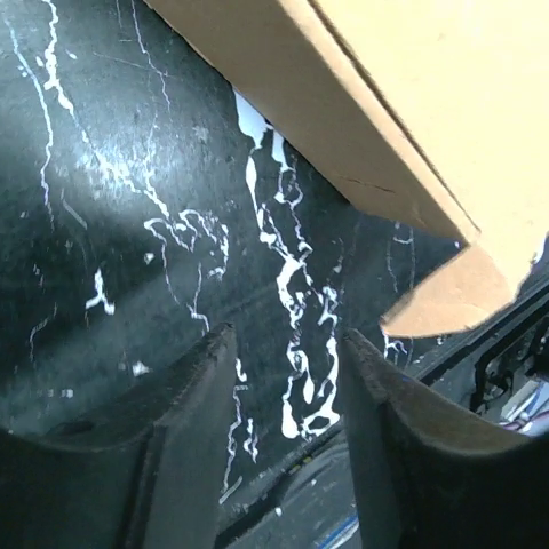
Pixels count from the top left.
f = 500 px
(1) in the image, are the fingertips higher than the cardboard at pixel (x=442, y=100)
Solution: no
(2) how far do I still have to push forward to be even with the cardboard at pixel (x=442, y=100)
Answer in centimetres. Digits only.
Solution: 5.1
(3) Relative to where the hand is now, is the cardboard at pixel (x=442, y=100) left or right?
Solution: right
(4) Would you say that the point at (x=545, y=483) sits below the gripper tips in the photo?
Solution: yes
